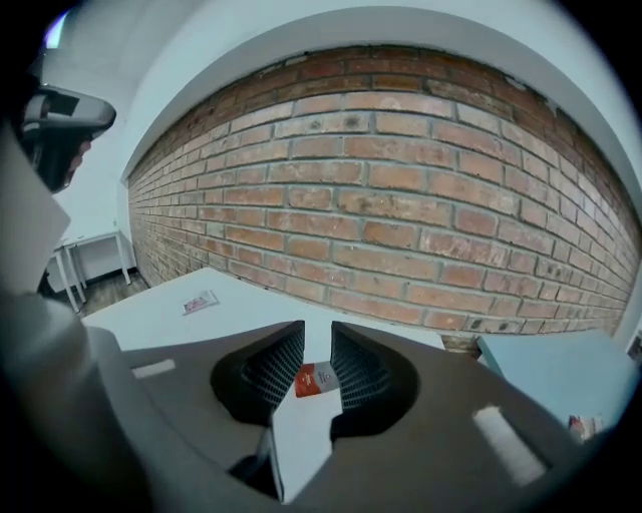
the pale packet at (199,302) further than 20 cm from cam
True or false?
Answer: True
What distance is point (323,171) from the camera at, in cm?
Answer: 30.6 cm.
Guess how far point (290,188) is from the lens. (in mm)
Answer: It's 340 mm away.
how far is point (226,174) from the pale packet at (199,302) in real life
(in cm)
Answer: Around 37.9 cm.
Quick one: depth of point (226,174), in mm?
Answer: About 400 mm.
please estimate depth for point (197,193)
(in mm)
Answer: Around 472 mm.
